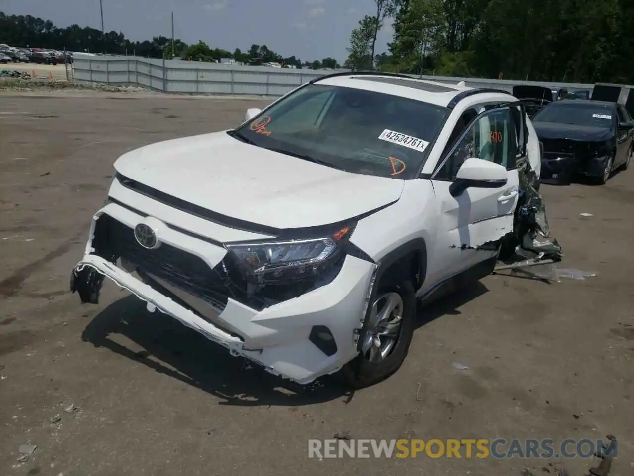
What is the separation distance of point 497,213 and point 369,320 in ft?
6.39

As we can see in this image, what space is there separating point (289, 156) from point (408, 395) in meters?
1.81

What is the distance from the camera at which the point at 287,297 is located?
3.20 m

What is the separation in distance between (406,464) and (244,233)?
4.91 feet

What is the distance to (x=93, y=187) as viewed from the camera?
855 cm

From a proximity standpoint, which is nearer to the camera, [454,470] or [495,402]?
[454,470]

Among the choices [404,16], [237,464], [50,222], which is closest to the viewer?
[237,464]

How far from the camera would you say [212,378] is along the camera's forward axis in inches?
147

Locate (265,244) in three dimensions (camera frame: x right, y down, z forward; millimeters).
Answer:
(-272, 35, 3156)

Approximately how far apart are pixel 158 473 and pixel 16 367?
1.44 metres

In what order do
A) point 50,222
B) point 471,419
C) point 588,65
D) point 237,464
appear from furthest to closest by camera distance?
point 588,65 → point 50,222 → point 471,419 → point 237,464

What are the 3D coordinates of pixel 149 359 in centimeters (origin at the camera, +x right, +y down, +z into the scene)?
(-109, 79, 392)

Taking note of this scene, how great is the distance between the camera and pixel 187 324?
10.7 feet

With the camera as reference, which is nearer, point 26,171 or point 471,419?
point 471,419

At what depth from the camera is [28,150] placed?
1092 centimetres

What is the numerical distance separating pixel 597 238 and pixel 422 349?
4.74 m

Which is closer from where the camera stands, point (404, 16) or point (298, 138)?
point (298, 138)

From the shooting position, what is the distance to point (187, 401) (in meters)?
3.51

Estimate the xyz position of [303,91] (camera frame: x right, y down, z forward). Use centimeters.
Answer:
(-11, -128, 526)

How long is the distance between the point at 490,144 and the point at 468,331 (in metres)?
1.59

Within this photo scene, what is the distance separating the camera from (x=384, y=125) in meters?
4.50

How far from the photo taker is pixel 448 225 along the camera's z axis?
4258 mm

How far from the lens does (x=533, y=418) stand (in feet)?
12.1
